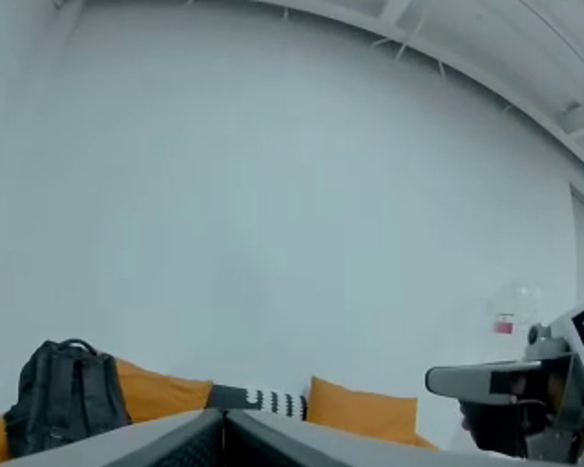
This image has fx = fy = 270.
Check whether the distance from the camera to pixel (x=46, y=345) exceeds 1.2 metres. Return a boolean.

false

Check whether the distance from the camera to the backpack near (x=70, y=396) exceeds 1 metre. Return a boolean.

false

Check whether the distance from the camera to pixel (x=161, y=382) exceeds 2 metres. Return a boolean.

false

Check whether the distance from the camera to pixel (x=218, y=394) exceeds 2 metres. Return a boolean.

false

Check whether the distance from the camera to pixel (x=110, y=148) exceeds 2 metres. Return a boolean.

false

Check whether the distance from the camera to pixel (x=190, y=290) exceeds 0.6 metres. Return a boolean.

true

